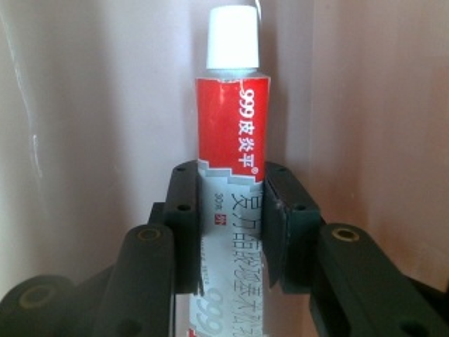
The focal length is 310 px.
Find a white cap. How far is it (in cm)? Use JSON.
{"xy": [232, 38], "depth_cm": 7.4}
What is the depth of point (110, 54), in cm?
9.8
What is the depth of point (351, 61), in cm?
10.3
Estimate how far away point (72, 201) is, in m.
0.111
